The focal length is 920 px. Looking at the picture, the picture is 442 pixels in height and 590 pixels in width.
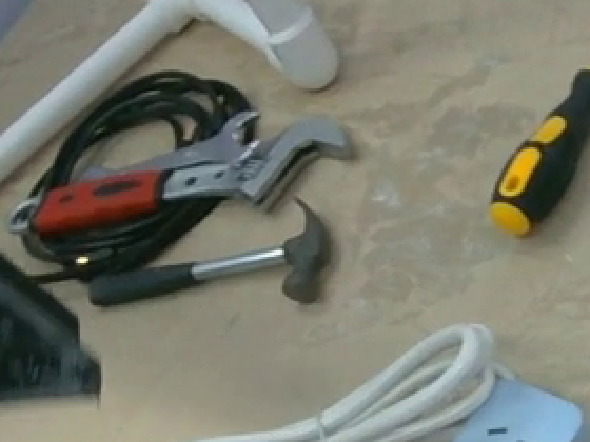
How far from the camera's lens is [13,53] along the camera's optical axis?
88.6 cm

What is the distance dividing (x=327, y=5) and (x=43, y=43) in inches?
12.70

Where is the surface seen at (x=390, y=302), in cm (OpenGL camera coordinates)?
(4.8, -4.1, -45.5)

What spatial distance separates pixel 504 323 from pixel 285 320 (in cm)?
12.3

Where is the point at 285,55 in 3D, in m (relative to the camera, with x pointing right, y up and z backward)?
(-0.005, 0.098, -0.575)

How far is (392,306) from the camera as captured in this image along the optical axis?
45.2 centimetres

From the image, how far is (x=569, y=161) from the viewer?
433mm

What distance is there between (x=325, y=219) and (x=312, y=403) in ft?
0.390

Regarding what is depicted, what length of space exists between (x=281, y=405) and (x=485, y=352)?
12.7 cm

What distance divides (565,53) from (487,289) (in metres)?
0.156

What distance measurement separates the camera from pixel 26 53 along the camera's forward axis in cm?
87.2

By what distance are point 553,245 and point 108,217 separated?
0.292 m

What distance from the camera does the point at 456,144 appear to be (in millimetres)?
504

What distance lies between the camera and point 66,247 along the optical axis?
0.602 m

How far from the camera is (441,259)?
45.6cm

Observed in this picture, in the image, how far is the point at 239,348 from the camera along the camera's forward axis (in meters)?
0.488

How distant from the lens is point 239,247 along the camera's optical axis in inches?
21.30

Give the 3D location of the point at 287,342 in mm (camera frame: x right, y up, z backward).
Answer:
(-3, -63, -473)
